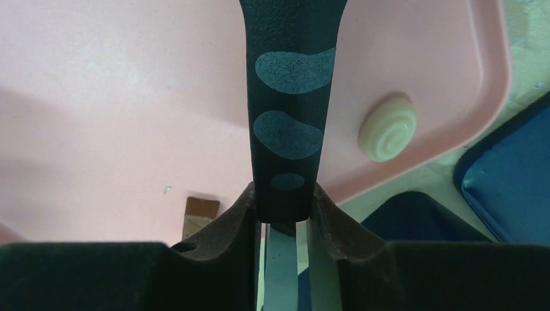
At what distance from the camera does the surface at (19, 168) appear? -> about 17.8 centimeters
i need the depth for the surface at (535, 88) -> about 17.1 centimeters
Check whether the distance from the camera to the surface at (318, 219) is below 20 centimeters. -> yes
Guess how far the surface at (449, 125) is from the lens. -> about 17.7 centimeters
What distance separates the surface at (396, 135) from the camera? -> about 16.6 centimeters
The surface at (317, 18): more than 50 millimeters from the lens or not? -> yes
